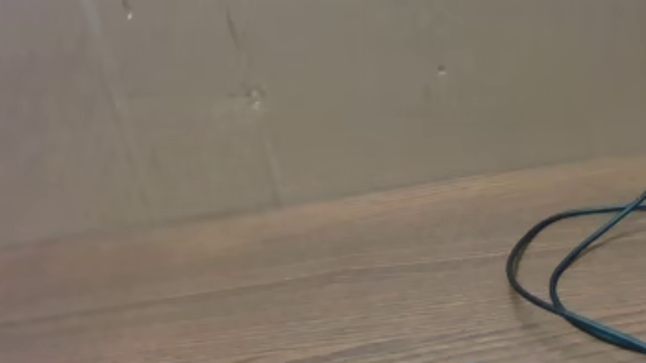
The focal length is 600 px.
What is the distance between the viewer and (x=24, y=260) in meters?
0.69

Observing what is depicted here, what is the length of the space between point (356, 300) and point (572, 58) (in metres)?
0.32

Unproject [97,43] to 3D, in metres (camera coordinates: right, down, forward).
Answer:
(-0.222, -0.137, 0.636)

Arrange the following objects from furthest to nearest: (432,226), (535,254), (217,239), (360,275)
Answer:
(217,239) → (432,226) → (360,275) → (535,254)

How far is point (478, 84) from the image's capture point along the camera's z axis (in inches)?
23.12

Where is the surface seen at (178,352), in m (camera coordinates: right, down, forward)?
(-0.105, 0.128, 0.457)

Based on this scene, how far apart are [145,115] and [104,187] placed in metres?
0.10

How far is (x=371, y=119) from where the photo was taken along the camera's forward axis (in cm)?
62.0

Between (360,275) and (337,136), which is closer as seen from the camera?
(360,275)

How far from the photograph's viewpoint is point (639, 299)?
378 millimetres

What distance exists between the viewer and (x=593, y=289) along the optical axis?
0.40 m

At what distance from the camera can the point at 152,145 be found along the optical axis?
66.9cm

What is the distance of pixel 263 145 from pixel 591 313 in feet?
1.26

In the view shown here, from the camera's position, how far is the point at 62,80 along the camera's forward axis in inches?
25.88

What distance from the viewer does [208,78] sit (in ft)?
2.07

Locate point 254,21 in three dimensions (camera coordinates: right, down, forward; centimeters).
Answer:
(-6.4, -15.5, 60.2)

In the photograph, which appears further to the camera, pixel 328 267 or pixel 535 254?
pixel 328 267

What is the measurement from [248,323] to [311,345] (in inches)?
2.70

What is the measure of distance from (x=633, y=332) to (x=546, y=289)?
0.07m

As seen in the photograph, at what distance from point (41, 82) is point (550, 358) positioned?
56.9cm

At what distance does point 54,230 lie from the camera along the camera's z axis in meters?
0.73

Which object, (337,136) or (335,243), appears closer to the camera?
(335,243)

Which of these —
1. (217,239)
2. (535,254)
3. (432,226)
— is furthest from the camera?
(217,239)
